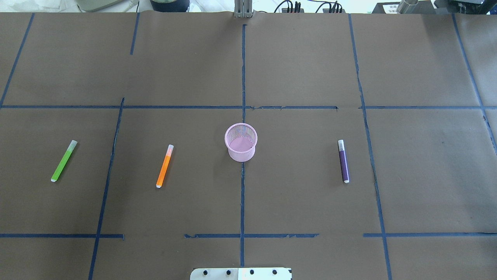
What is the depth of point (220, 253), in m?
0.739
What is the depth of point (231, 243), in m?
0.747
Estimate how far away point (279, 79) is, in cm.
93.6
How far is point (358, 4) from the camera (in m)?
1.201
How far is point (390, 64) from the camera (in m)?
0.964
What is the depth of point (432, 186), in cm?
81.0
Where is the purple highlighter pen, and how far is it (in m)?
(344, 165), 0.825 m
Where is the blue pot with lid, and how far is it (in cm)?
(164, 6), 109.9 cm
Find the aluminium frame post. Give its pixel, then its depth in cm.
(243, 8), 99.0 cm
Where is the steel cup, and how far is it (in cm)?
(404, 7), 107.9 cm
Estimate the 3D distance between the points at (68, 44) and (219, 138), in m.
0.660
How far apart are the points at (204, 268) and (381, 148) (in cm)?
63.1
